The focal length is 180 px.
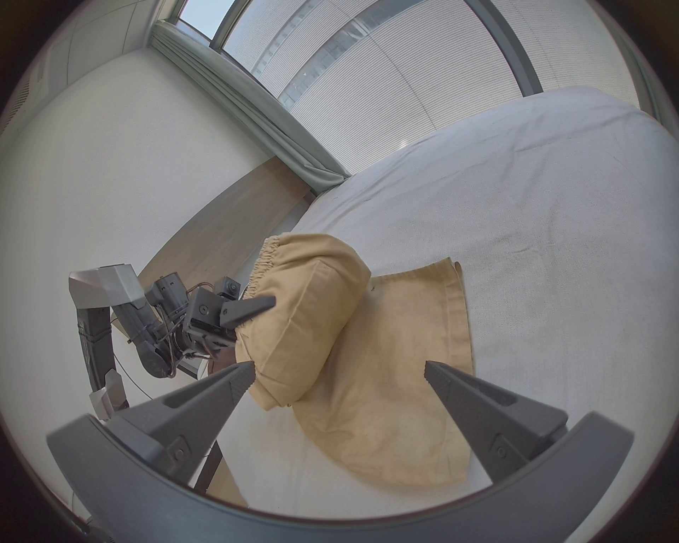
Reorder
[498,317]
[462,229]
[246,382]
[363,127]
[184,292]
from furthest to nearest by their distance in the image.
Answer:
[363,127]
[462,229]
[184,292]
[498,317]
[246,382]

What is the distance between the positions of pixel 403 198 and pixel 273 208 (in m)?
0.956

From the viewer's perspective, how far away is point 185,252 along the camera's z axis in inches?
30.45

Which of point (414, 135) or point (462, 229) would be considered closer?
point (462, 229)

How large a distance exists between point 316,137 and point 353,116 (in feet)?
1.000

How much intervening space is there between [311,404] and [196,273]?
3.023ft

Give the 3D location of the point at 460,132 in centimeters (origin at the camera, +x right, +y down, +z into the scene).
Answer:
(49.2, -56.4, 53.8)

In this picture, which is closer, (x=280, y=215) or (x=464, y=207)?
(x=464, y=207)

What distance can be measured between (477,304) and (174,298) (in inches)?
15.47

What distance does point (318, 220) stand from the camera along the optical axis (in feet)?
2.777

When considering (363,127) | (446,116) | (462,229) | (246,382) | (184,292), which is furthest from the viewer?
(363,127)

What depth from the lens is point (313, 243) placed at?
0.201 metres

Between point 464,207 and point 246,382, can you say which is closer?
point 246,382

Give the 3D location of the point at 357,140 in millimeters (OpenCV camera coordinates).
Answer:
(132, -888, 1071)

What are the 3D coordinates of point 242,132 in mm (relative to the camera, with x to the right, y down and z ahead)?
(-733, -1071, 1087)

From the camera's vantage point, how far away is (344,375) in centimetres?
23.0

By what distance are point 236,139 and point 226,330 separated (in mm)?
1492

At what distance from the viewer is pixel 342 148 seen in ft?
3.739

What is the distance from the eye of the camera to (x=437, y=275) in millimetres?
220

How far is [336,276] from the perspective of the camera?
19.6 centimetres

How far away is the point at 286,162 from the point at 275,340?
134.5cm

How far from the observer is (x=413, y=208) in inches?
15.52

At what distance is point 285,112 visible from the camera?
36.66 inches
